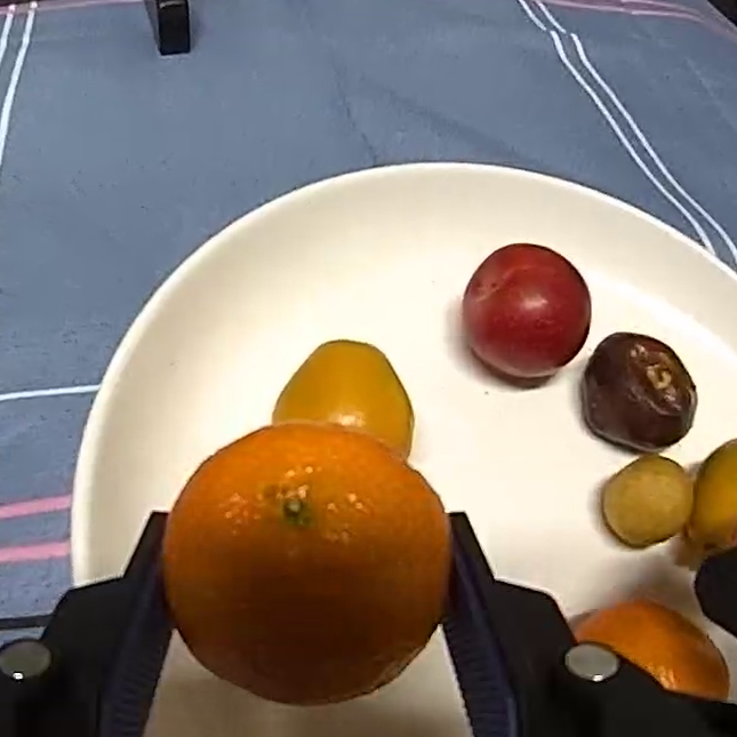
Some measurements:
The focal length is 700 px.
If the arm must stay on the far side of the large orange mandarin at pixel <307, 553> from the red apple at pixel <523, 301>, which side of the large orange mandarin at pixel <307, 553> should it be on, right or left?
left
Compared with the red apple, does the large orange mandarin at pixel <307, 553> need the focus ring turned more toward minimum focus?
yes
When the large orange mandarin at pixel <307, 553> is spotted before the red apple during a straight side-to-side glance across the photo, toward which side, left or right, is the glance moving?
right
In a depth visualization where nearer surfaces are drawn brighter, which would appear darker, the large orange mandarin at pixel <307, 553> or the red apple?
the red apple
Suppose the image is a map with north at the bottom. Is the red apple north of the large orange mandarin at pixel <307, 553>?
no
